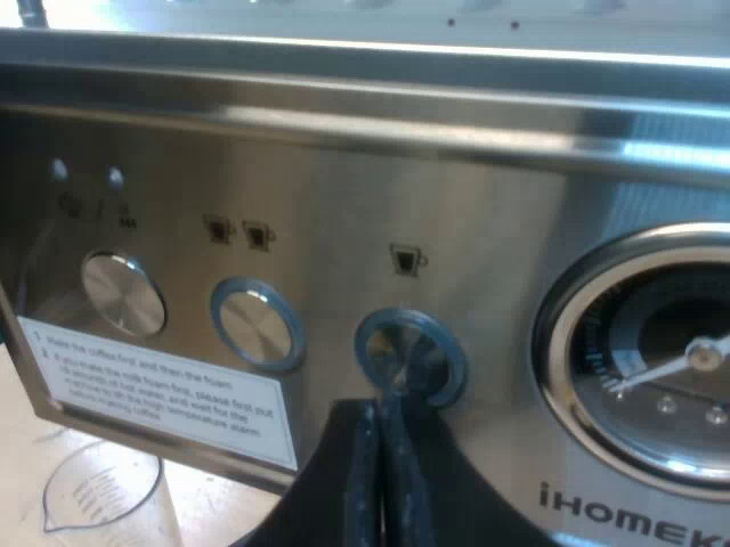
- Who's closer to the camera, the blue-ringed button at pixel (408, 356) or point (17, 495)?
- the blue-ringed button at pixel (408, 356)
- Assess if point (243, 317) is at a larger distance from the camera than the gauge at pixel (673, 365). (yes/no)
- yes
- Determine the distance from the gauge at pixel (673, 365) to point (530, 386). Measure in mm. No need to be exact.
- 21 mm
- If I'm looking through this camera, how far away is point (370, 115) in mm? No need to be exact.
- 98 mm
